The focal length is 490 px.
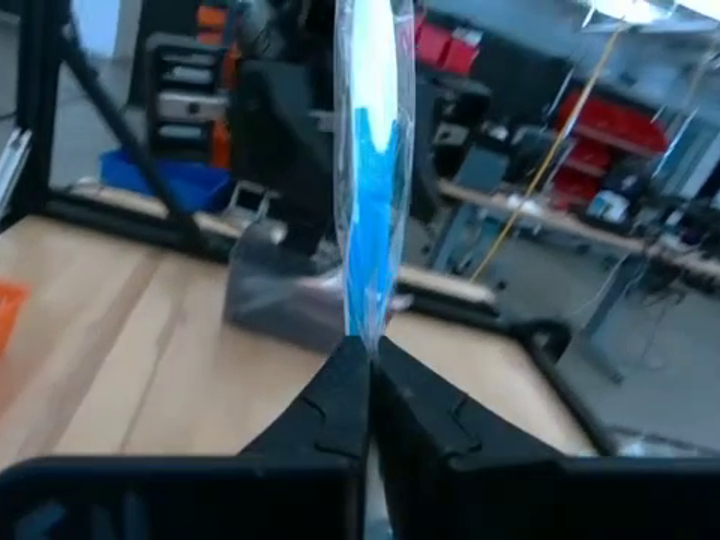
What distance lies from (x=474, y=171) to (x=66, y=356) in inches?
83.27

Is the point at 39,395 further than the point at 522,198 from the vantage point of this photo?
No

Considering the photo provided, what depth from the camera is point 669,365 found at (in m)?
3.461

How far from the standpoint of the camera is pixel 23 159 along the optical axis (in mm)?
545

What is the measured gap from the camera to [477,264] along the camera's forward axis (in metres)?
3.570

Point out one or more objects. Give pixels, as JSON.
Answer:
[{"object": "toothbrush", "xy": [374, 179]}]

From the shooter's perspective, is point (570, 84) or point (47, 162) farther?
point (570, 84)

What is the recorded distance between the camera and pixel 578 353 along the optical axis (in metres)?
3.112

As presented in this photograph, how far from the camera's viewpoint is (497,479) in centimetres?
4.6

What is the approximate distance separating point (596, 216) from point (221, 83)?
2.777 meters

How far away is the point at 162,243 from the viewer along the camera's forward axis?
634 millimetres

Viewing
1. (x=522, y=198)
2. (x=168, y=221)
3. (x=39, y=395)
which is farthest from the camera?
(x=522, y=198)

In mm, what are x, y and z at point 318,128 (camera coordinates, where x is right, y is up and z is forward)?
(-18, 62, 210)

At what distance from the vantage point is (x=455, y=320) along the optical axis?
2.460 feet

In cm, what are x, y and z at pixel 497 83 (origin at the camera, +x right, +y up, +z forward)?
(129.3, 178.2, 472.8)

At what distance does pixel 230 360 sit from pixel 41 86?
39.1 centimetres

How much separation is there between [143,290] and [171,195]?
14.1 centimetres

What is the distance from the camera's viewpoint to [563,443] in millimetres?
565
